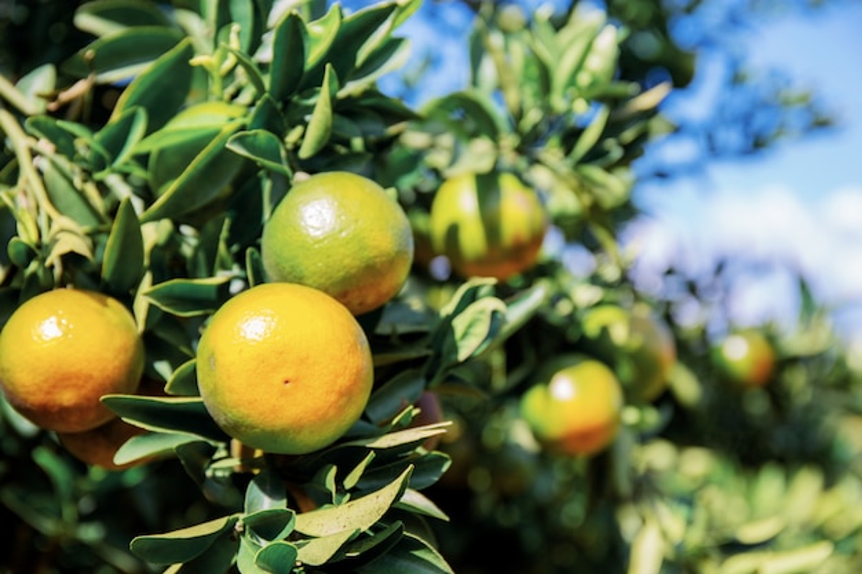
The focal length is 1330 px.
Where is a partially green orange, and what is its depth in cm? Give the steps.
Pixel: (284, 368)
Opposite edges: (203, 333), (366, 402)
Span in the image = √((366 - 203)² + (402 - 333)²) = 177 px
Real span ≈ 6.6 cm
Depth = focal length · real span / span in the image = 1330 · 6.6 / 177 = 49.6 cm
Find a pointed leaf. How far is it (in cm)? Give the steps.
Pixel: (167, 415)
Opposite edges: (102, 399), (227, 437)
Span in the image = √((227 - 102)² + (437 - 399)²) = 131 px
Real span ≈ 5.1 cm
Depth = focal length · real span / span in the image = 1330 · 5.1 / 131 = 51.8 cm
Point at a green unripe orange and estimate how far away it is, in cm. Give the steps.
Pixel: (488, 225)
Opposite edges: (431, 207), (541, 242)
Span in the image = √((541 - 431)² + (242 - 207)²) = 115 px
Real span ≈ 5.8 cm
Depth = focal length · real span / span in the image = 1330 · 5.8 / 115 = 67.1 cm
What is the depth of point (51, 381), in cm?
52.2
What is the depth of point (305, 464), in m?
0.522
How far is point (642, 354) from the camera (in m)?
0.754
